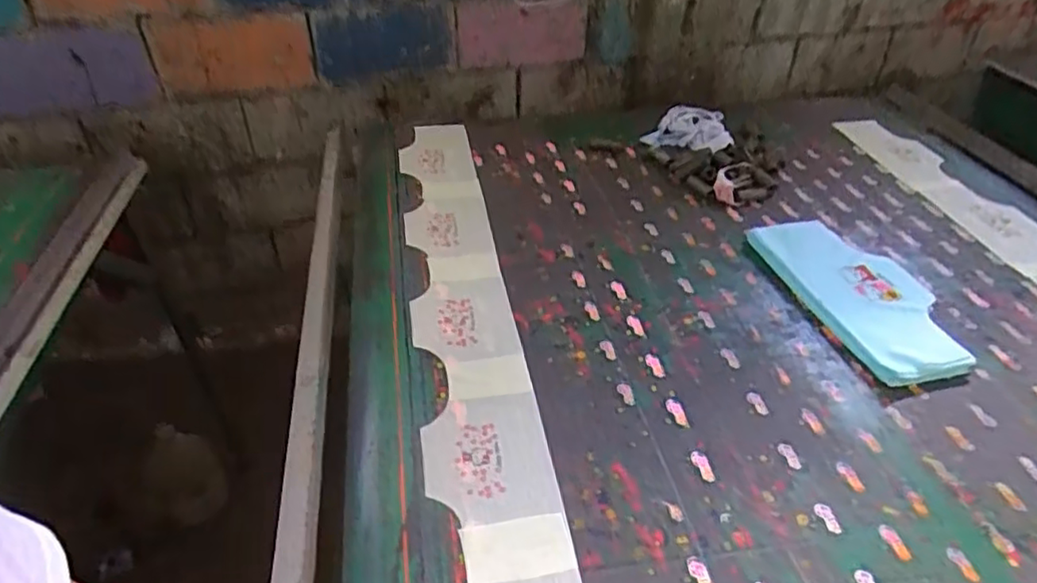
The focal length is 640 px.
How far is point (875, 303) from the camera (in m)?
0.907
